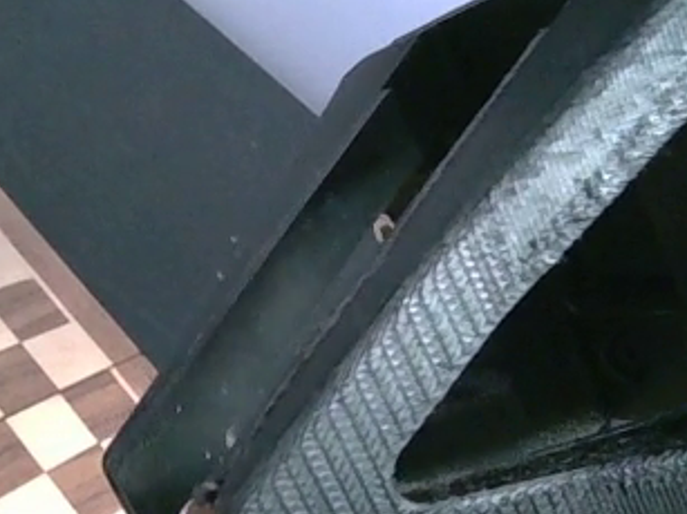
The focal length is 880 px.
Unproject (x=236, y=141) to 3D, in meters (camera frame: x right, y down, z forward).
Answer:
(-0.080, -0.084, 0.653)

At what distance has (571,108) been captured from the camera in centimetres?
8.0

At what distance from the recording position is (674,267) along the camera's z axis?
99 mm

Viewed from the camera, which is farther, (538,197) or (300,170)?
(300,170)

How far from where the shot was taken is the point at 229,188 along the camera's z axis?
1.977ft

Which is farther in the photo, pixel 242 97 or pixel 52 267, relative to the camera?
pixel 242 97

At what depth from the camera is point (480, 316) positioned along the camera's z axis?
7.9 cm

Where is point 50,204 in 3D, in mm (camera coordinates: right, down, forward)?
(-166, -30, 486)

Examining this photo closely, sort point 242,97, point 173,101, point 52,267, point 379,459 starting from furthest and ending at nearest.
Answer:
point 242,97 → point 173,101 → point 52,267 → point 379,459

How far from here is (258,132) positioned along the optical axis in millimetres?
679

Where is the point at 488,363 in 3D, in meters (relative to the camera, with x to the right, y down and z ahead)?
(0.020, 0.015, 0.123)

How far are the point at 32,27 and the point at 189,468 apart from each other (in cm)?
56.7

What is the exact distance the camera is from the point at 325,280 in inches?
4.53

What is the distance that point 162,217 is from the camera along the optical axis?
53.8 cm

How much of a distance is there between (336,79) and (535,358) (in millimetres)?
690

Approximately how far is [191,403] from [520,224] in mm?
45

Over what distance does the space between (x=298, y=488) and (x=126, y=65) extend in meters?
0.603

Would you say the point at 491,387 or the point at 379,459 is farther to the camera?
the point at 491,387

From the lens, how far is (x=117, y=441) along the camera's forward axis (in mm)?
101

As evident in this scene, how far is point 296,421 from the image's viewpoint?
0.075m

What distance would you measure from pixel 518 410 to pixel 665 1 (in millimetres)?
62

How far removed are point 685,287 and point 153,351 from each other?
1.258ft

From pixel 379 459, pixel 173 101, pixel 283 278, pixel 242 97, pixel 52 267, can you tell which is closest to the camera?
pixel 379 459
